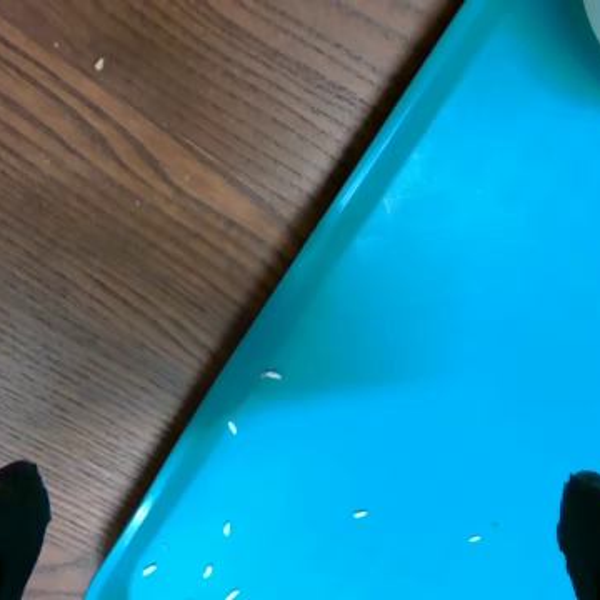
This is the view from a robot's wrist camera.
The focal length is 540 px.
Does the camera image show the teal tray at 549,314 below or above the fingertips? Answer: The teal tray at 549,314 appears above the fingertips in the camera image.
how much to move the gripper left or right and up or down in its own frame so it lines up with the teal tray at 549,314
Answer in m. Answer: The gripper should go 0.097 m right and 0.026 m down.
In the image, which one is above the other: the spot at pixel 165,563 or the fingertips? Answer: The fingertips appear above the spot at pixel 165,563 in the image.
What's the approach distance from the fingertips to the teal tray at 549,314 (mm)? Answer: It's 118 mm.
